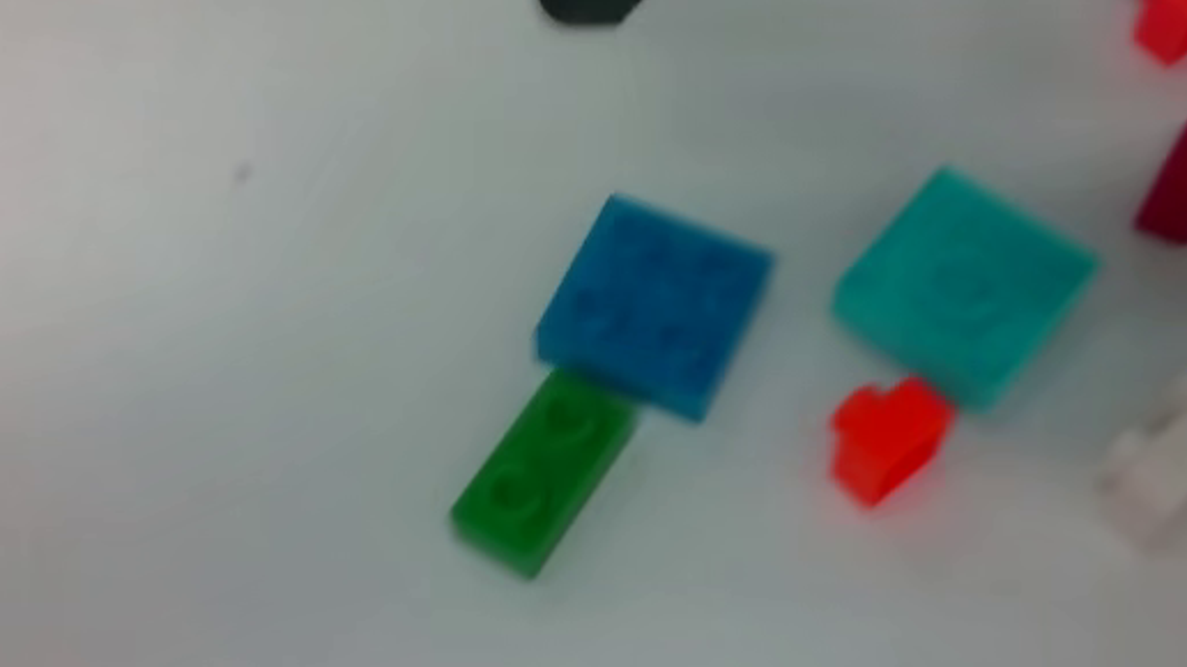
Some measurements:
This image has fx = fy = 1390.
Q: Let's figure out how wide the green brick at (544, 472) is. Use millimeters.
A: Roughly 17 millimeters.
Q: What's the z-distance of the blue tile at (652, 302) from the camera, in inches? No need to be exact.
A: Roughly 9 inches.
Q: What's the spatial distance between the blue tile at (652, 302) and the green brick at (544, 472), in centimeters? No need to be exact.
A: Roughly 4 centimeters.
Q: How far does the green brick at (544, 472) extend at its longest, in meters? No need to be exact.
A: Roughly 0.03 meters.
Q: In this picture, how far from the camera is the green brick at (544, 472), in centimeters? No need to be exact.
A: Roughly 23 centimeters.
